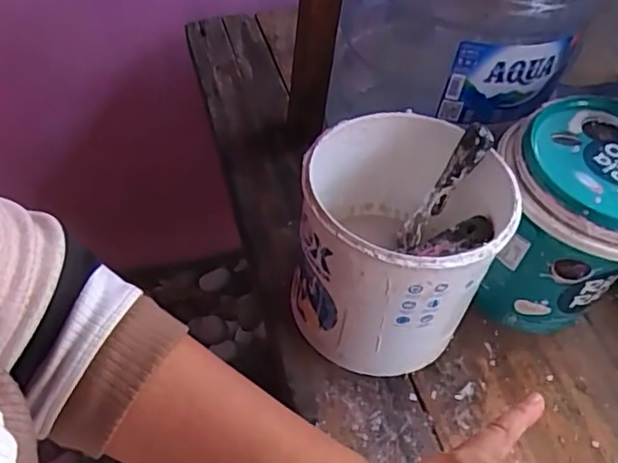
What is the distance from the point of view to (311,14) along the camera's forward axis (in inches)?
26.89

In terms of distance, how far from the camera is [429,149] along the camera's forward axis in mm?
574

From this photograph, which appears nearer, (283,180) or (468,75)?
(468,75)

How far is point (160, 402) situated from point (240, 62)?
632mm

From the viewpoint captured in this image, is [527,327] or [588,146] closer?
[588,146]

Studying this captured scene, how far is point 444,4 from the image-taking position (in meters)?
0.548

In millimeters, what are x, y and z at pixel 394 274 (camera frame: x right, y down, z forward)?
(64, 32, 457)

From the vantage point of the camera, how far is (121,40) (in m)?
1.027

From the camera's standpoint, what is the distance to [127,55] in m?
1.042

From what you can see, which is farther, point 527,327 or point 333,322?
point 527,327

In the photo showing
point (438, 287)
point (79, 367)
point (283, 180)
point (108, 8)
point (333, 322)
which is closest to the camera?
point (79, 367)

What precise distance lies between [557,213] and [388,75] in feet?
0.857

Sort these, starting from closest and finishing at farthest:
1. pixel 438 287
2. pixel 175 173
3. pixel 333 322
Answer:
pixel 438 287, pixel 333 322, pixel 175 173

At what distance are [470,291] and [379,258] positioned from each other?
0.106m

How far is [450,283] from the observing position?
1.563ft

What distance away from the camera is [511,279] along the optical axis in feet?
1.908

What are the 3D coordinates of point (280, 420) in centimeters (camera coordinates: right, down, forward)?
(-1.5, 10.1, 32.1)

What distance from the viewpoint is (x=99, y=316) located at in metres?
0.317

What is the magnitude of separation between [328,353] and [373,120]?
0.221m

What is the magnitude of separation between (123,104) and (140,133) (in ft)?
0.200

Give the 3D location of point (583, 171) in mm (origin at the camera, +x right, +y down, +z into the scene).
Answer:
(232, -51, 528)

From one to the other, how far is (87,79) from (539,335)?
0.893 m

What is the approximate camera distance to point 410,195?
61.7cm
